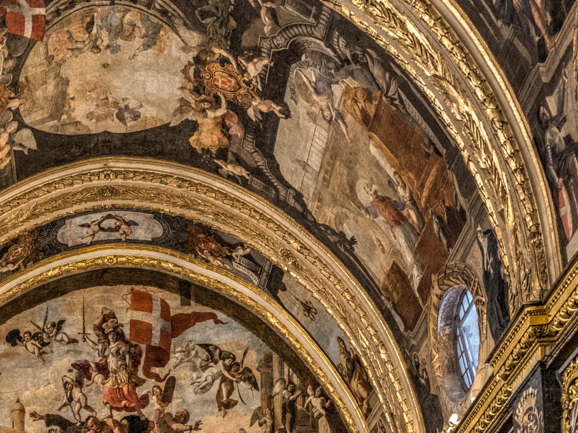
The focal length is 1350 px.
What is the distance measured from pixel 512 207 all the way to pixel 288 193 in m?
7.60

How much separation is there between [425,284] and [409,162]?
2393mm

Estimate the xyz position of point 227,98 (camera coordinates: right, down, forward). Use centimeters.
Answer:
(-103, -196, 2241)

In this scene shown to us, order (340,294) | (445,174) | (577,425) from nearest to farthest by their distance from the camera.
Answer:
(577,425) → (445,174) → (340,294)

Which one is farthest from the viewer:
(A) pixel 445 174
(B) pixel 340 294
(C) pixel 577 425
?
(B) pixel 340 294

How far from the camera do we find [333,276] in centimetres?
2436

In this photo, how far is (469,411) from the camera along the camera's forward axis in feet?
62.2

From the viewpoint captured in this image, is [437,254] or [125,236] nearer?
[437,254]

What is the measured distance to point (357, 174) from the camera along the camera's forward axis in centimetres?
2126

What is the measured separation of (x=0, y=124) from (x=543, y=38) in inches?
411

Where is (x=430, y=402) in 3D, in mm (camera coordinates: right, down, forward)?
(2298, 3031, 22283)

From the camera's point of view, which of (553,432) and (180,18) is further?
(180,18)

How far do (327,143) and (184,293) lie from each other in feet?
24.9

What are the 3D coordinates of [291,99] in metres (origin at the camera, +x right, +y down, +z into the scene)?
(0.04, -1.83, 21.22)

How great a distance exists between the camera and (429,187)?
1946cm

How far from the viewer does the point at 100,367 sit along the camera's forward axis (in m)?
27.4

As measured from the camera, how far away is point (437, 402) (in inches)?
861

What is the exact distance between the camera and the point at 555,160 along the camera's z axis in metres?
15.7

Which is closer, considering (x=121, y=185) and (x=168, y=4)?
(x=168, y=4)

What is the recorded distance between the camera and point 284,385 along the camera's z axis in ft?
89.7

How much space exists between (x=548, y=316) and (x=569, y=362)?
1.94ft

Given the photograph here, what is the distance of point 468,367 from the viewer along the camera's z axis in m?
20.3

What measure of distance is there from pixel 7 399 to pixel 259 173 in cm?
746
